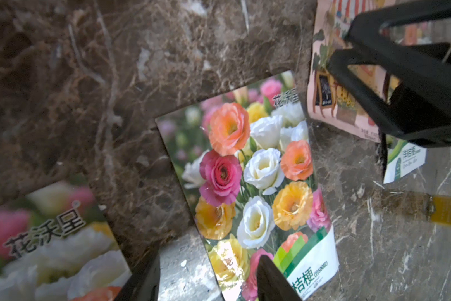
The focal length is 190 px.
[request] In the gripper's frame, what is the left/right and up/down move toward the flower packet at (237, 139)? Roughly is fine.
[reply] 0.02 metres to the right, 0.04 metres up
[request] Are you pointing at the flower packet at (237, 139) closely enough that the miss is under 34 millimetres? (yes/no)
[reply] no
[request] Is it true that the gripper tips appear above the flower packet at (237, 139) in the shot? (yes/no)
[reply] no
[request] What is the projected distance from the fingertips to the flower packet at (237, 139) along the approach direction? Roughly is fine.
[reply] 0.05 metres
